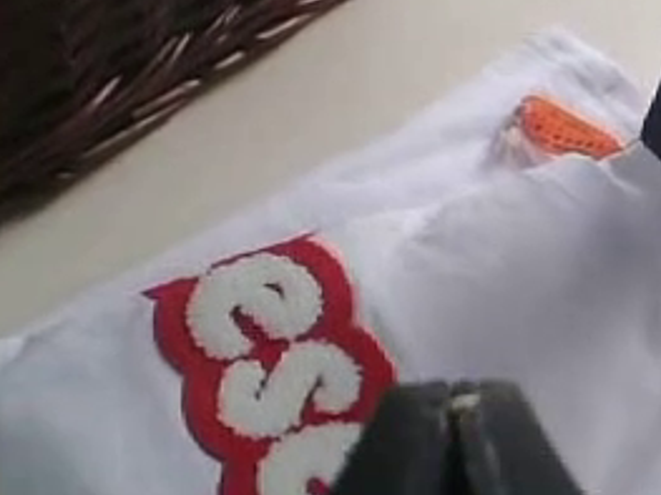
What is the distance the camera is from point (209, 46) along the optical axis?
548mm

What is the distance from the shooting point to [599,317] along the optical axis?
1.469 feet

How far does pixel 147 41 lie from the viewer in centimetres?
50.7

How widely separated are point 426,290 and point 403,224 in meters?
0.042

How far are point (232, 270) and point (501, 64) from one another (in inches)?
7.81

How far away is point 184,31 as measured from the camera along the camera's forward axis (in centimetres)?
53.0

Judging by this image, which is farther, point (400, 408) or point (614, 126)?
point (614, 126)

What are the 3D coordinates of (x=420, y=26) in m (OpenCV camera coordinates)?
(0.044, -0.109, 0.603)

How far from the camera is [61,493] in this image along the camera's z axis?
0.407 meters

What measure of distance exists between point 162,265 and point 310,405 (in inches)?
3.94

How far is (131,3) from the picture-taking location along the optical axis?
1.588 ft

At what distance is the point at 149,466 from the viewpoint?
0.406 meters

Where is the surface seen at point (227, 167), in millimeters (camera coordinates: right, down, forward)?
(-44, -35, 533)

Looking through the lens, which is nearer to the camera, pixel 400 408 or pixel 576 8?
pixel 400 408

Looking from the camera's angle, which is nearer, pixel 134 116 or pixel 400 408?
pixel 400 408

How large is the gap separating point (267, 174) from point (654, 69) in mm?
201

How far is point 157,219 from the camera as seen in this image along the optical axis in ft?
1.676

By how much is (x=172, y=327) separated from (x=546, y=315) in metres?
0.133

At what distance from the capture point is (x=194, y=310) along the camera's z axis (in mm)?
437

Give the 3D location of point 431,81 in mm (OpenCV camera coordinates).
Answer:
(47, -78, 576)

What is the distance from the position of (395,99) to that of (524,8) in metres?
0.099

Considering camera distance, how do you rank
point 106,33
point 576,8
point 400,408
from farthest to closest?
point 576,8 > point 106,33 > point 400,408

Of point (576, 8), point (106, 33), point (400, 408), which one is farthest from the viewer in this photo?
point (576, 8)
